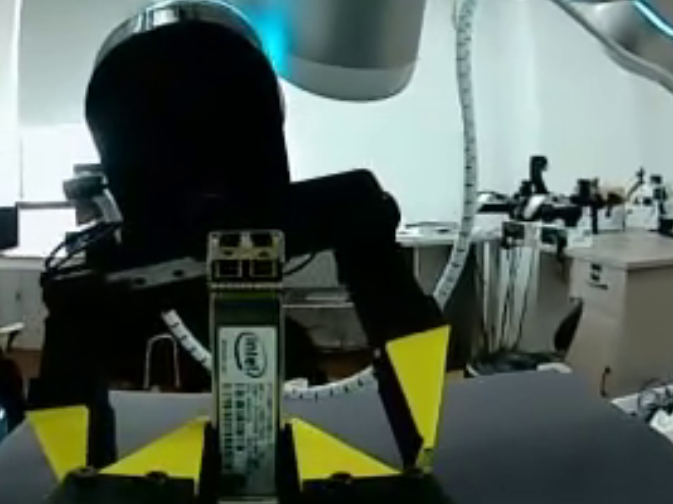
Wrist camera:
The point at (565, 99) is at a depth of 302 centimeters.
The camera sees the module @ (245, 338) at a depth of 10 centimeters.
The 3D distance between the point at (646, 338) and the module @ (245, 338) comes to 212 centimeters.
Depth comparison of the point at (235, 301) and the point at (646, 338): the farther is the point at (646, 338).
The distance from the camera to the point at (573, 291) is 202 centimeters.
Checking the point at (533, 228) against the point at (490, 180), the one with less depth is the point at (533, 228).
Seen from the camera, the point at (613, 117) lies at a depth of 305 centimeters.
